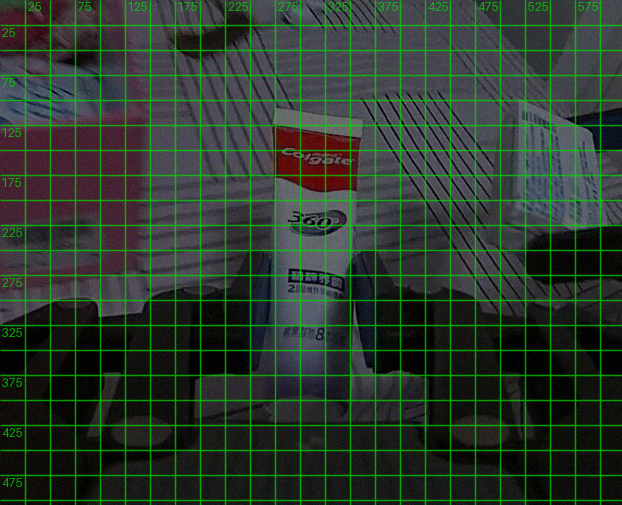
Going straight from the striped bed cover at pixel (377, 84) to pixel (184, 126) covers 16 cm.
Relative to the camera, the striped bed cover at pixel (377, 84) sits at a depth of 43 cm.
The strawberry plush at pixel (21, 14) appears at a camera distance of 28 cm.
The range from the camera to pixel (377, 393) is 28 cm.
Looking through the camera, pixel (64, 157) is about 20 cm away.
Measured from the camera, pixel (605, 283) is 36 cm away.
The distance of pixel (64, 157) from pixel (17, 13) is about 15 cm.
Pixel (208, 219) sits 32 cm from the camera.
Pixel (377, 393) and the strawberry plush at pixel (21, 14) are 28 cm apart.
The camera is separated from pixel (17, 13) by 28 cm.
